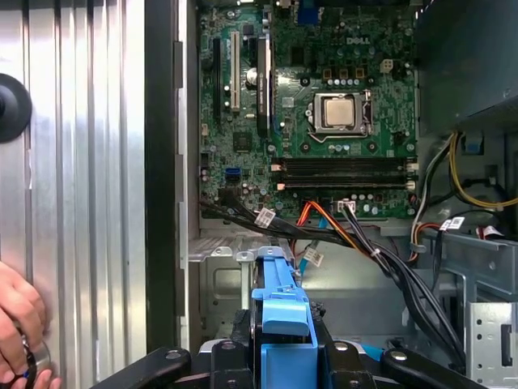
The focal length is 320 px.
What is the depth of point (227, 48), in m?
0.364
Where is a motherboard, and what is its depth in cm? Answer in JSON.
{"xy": [308, 91], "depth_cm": 36.5}
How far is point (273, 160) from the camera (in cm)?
35.4
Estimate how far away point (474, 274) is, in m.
0.262
